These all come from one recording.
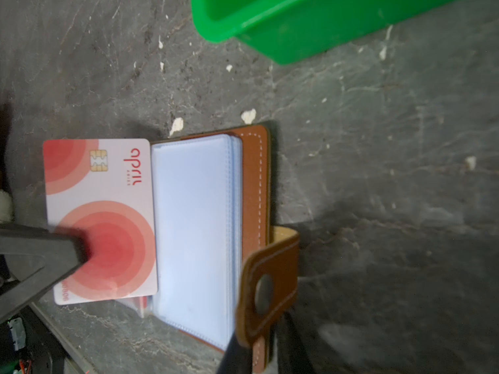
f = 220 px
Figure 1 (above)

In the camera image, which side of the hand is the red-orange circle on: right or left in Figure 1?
left

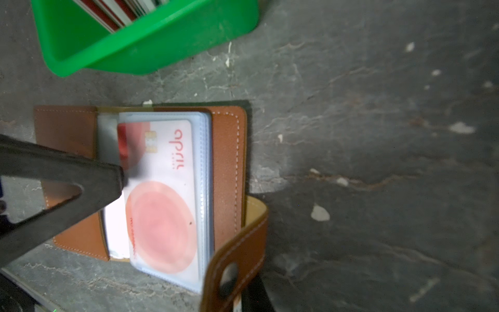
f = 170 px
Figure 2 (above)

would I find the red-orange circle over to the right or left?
left

